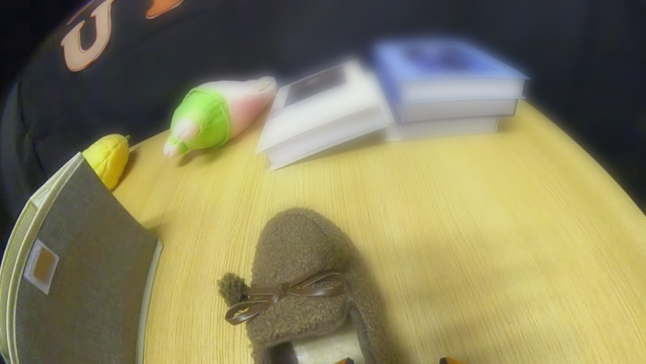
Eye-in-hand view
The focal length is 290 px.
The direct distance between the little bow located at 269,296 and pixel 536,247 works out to 8.9 inches.
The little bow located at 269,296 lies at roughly 6.6 inches from the camera.
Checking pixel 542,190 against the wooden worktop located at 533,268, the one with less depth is the wooden worktop located at 533,268.
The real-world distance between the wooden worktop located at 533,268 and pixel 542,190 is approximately 4.9 inches.
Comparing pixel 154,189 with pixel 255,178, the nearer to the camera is pixel 255,178.
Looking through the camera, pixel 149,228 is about 14.8 inches away.
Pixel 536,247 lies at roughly 8.0 inches from the camera.
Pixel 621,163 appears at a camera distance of 19.6 inches.
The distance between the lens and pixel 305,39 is 25.6 inches.
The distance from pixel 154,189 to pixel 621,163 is 43.0 inches.
